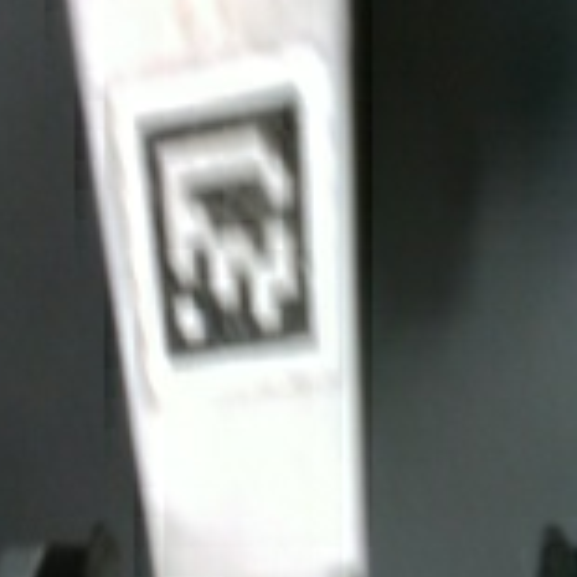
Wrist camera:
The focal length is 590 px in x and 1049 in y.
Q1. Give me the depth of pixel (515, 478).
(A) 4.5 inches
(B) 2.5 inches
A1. (A) 4.5 inches

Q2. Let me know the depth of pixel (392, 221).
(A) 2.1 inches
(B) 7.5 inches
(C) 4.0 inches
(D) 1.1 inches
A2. (C) 4.0 inches

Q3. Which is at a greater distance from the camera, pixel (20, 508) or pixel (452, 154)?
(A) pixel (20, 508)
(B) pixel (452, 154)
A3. (A) pixel (20, 508)

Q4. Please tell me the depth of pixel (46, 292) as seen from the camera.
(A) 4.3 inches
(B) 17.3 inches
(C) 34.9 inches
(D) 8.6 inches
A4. (A) 4.3 inches

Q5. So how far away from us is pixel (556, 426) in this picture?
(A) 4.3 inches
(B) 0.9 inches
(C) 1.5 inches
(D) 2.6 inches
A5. (A) 4.3 inches

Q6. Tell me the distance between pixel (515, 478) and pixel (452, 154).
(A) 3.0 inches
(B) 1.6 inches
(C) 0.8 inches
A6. (B) 1.6 inches

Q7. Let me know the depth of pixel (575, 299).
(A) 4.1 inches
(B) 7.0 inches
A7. (A) 4.1 inches

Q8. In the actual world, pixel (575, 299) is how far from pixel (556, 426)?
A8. 0.6 inches

